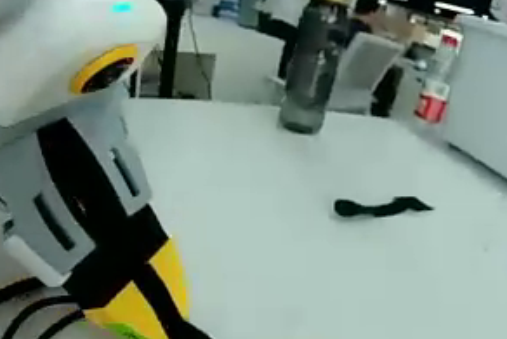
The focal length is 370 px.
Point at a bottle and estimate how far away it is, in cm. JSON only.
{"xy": [322, 30], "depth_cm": 47.7}
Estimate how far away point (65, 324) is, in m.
0.169
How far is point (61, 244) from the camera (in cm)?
13.3
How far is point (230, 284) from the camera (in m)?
0.233
